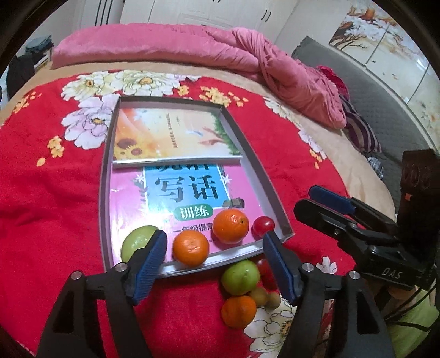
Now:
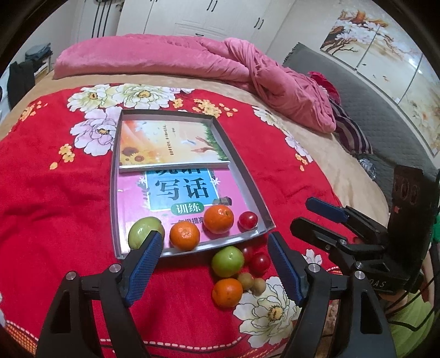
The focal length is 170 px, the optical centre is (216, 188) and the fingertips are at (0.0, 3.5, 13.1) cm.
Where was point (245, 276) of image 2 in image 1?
[259, 292]
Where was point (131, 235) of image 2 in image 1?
[125, 247]
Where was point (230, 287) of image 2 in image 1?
[242, 306]
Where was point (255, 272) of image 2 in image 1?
[269, 286]
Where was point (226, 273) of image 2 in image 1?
[240, 291]
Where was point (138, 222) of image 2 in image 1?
[133, 233]
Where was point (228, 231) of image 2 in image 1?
[241, 240]
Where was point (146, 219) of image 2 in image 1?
[142, 229]
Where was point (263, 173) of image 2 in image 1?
[277, 169]
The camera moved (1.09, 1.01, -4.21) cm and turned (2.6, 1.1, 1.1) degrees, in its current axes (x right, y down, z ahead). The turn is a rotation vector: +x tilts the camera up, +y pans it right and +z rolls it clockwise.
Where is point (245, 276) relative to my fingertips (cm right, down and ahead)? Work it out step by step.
In image 1: (259, 292)
Lens distortion: too large to triangulate
Estimated depth ≈ 20.9 cm
Right of the camera ≈ 3.9 cm
Down from the camera ≈ 12.1 cm
From the fingertips = (right, down, depth) - fingertips = (3.9, 12.1, 20.9) - (0.0, 3.5, 13.1) = (3.9, 8.6, 7.8) cm
Would the fingertips close on that exact spot? no
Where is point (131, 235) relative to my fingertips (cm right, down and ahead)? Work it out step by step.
In image 1: (125, 247)
Lens distortion: too large to triangulate
Estimated depth ≈ 16.5 cm
Right of the camera ≈ -9.3 cm
Down from the camera ≈ 5.1 cm
From the fingertips = (right, down, depth) - fingertips = (-9.3, 5.1, 16.5) - (0.0, 3.5, 13.1) = (-9.3, 1.6, 3.4) cm
Would the fingertips close on that exact spot? no
